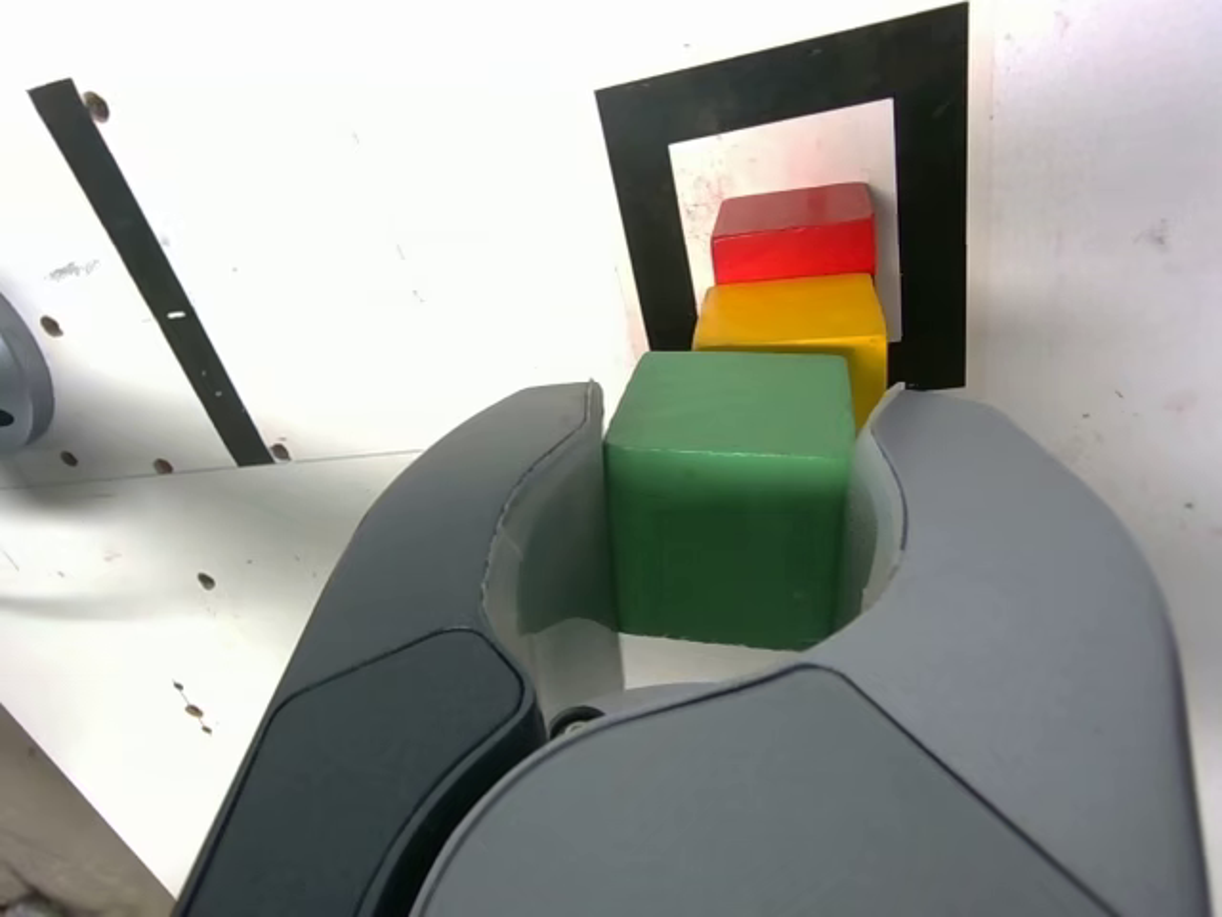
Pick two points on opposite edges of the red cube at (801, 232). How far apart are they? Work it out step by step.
Physical size ~ 4.0 cm
Edges: (710, 237), (876, 228)
Size in the image = sqrt((876 - 710)**2 + (237 - 228)**2) = 166 px
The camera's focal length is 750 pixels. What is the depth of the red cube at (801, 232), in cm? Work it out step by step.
Depth = focal length * physical size / size in the image = 750 * 4.0 / 166 = 18.1 cm
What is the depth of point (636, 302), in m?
0.241
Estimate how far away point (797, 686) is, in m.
0.061
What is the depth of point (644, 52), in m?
0.203
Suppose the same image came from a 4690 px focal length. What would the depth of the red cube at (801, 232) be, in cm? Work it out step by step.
Depth = focal length * physical size / size in the image = 4690 * 4.0 / 166 = 113.0 cm
